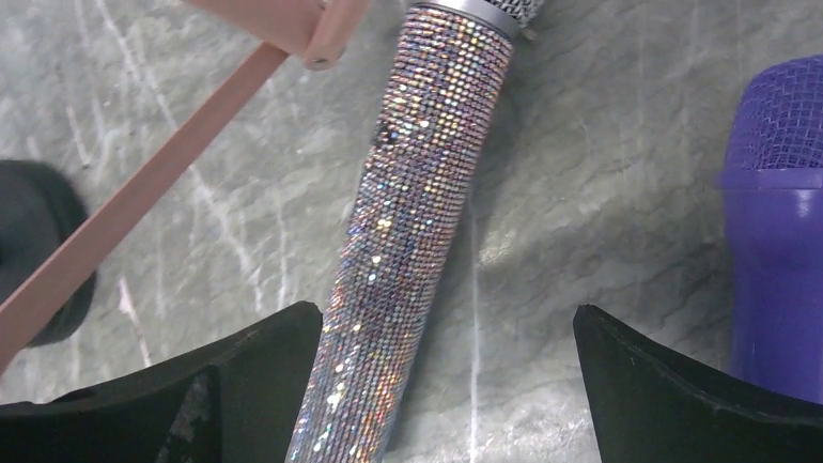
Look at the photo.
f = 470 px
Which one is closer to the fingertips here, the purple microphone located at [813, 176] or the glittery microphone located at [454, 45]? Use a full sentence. The fingertips lie closer to one of the purple microphone located at [813, 176] and the glittery microphone located at [454, 45]: the glittery microphone.
